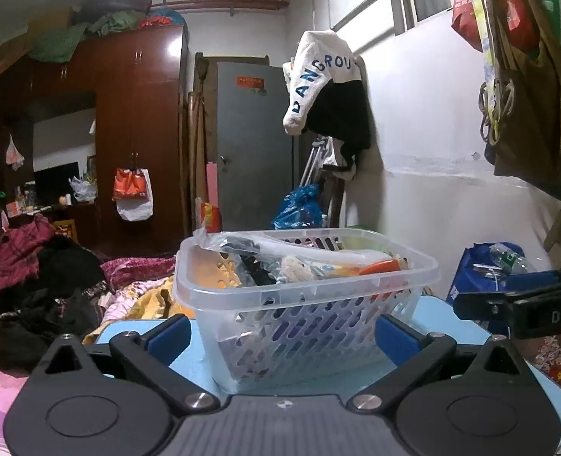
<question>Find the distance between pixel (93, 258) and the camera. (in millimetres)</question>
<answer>~1164 millimetres.</answer>
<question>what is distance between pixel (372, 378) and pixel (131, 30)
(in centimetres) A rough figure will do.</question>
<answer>~291 centimetres.</answer>
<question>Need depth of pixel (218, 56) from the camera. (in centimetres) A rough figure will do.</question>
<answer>~258 centimetres.</answer>
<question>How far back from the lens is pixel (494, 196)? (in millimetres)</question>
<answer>~699 millimetres.</answer>
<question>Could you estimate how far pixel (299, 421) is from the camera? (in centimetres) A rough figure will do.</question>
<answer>~5 centimetres.</answer>
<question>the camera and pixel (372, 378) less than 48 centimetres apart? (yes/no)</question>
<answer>Yes.</answer>
